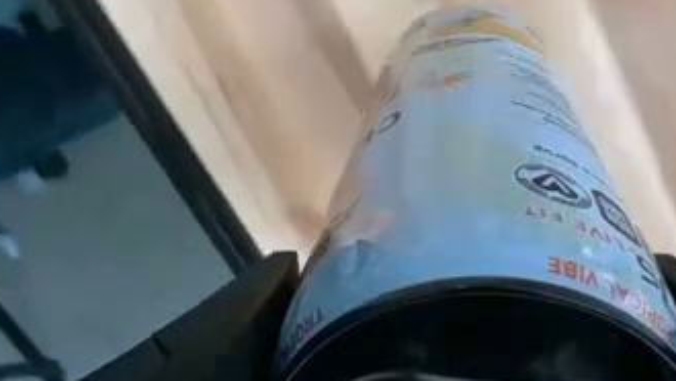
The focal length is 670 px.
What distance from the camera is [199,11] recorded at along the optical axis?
11.04 inches

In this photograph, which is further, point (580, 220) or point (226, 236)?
point (226, 236)

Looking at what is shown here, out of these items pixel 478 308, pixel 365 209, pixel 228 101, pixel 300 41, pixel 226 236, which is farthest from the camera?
pixel 226 236

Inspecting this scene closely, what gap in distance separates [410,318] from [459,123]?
4.2 centimetres

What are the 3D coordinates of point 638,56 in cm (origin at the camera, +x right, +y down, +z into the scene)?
(10.9, -4.9, 22.6)

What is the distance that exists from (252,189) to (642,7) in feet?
0.608

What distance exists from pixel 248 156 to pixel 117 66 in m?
0.071

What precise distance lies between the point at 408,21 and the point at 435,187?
17.6 centimetres

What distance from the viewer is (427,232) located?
78mm

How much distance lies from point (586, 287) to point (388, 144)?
0.046 meters

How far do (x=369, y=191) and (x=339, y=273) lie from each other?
1.8 centimetres

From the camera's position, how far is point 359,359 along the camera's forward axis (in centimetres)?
7.4

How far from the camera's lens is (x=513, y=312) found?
70 millimetres

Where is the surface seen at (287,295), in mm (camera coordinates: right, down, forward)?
(-6, 14, 93)

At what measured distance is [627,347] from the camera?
0.069m

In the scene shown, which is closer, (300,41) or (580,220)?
(580,220)

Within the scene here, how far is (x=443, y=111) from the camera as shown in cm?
10.9

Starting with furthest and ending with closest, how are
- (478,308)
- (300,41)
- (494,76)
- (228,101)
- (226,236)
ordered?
(226,236) > (228,101) > (300,41) > (494,76) > (478,308)

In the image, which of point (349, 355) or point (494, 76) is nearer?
point (349, 355)

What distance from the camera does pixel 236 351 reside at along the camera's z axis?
76mm

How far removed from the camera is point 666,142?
23.6 centimetres

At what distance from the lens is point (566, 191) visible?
0.086 meters

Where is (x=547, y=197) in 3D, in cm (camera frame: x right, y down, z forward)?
(2.7, 0.1, 8.2)
